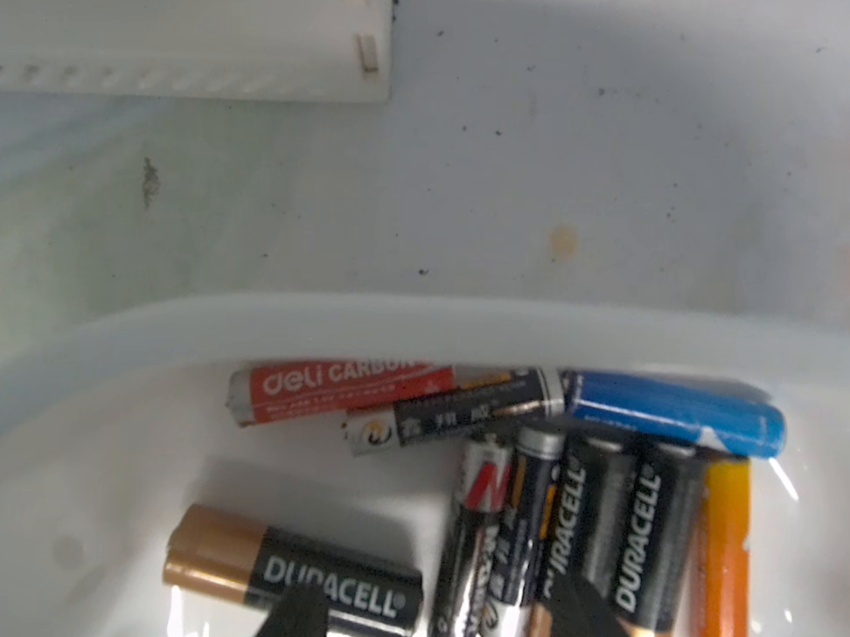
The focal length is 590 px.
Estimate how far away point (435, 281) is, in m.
0.12
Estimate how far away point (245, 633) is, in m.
0.12
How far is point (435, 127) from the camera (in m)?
0.12
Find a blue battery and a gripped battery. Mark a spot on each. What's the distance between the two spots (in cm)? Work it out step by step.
Blue battery: pixel (732, 424), depth ≈ 11.2 cm
Gripped battery: pixel (487, 456), depth ≈ 11.2 cm
Gap in the image plane ≈ 4.7 cm
Depth gap = 11.2 - 11.2 = 0.0 cm
Straight-line distance = sqrt(gap in the image plane^2 + depth gap^2) = sqrt(4.7^2 + 0.0^2) = 4.7 cm
